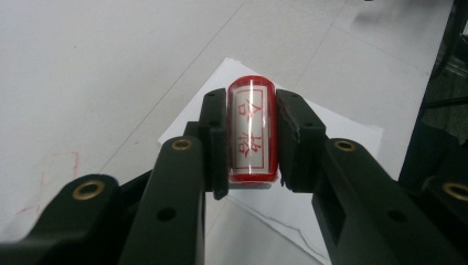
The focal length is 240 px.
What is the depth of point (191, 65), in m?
0.218
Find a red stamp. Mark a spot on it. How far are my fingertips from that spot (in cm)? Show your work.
Where the fingertips would meet: at (244, 122), depth ≈ 10.8 cm
Red stamp: at (252, 129), depth ≈ 10.4 cm
Forward = object depth - fingertip depth = 10.4 - 10.8 = -0.4 cm
Right of the fingertips ≈ 0.3 cm
Down from the fingertips ≈ 0.3 cm
Distance = √(forward² + right² + down²) = √((-0.4)² + 0.3² + 0.3²) = 0.6 cm
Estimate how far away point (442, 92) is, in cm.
100.6
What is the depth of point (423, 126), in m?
0.328
